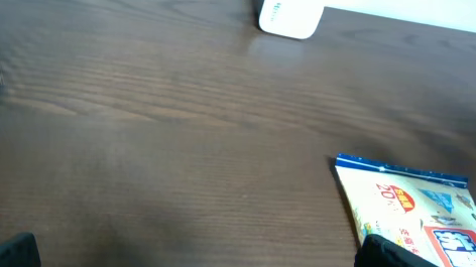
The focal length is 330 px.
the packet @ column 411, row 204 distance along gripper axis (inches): 6.2
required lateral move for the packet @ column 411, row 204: right
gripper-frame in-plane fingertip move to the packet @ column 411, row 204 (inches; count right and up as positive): [7.4, -4.1]
